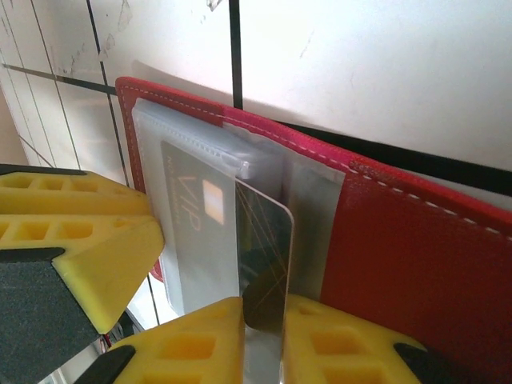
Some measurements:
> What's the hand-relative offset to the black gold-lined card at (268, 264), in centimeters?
0.1 centimeters to the right / 2.3 centimeters up / 0.7 centimeters back
